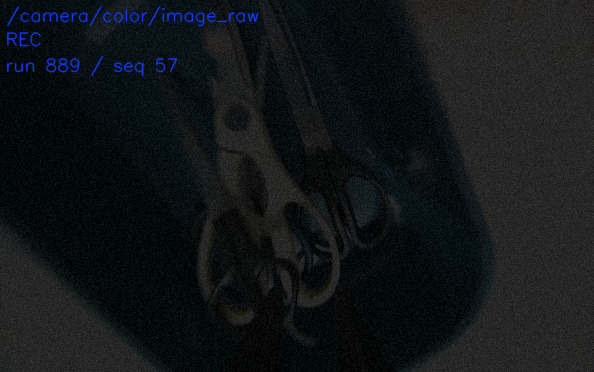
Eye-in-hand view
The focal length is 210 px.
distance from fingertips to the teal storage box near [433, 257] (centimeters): 8.4
